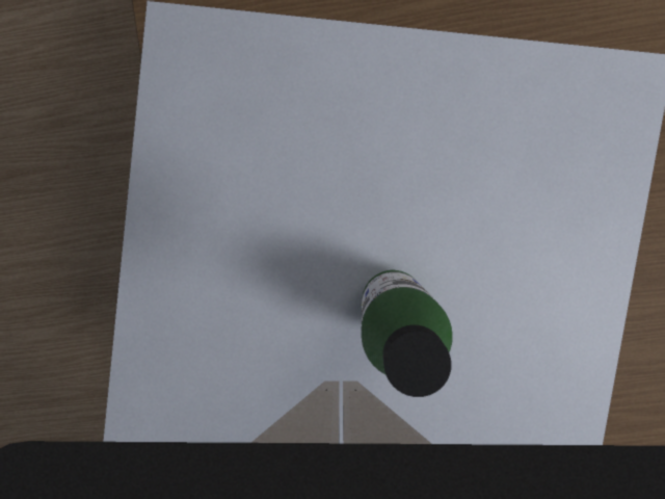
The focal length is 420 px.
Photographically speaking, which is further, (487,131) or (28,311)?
(28,311)

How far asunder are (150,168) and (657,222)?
1.353 feet

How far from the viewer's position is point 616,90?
32.5 cm

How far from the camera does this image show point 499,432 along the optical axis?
347 millimetres

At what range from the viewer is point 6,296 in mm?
1053

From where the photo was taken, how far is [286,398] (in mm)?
359

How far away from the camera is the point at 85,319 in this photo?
1.041 metres

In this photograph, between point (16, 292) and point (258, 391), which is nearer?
point (258, 391)

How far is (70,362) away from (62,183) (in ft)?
1.453

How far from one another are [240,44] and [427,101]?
6.27 inches

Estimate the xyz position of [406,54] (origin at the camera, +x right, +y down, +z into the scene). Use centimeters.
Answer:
(5.9, -15.5, 33.5)

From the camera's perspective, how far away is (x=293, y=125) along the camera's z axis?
34.5 cm

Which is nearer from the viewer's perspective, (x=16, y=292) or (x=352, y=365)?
(x=352, y=365)

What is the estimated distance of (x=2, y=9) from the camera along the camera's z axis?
39.76 inches

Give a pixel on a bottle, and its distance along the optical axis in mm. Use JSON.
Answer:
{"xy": [410, 344], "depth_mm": 188}

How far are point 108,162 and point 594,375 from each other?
105.5 centimetres

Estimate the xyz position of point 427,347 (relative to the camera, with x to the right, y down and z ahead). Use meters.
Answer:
(0.042, 0.044, 0.188)

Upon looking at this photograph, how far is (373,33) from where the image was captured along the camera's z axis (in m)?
0.336
